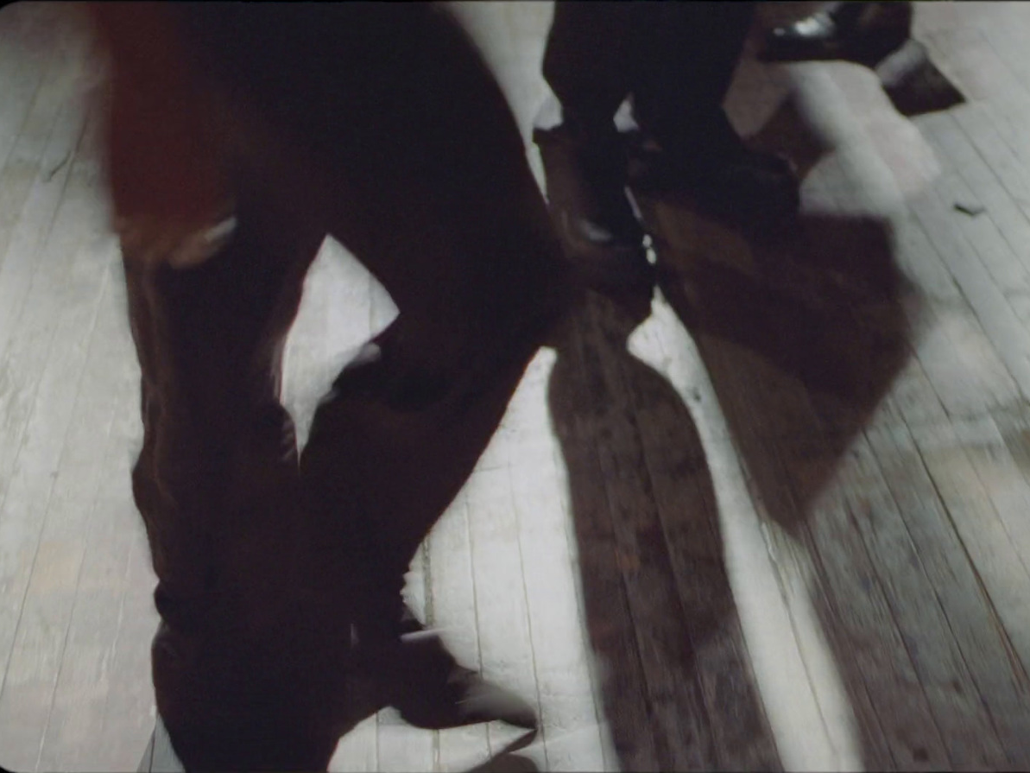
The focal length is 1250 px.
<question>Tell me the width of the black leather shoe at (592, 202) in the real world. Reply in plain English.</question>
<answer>I'd put it at 0.10 m.</answer>
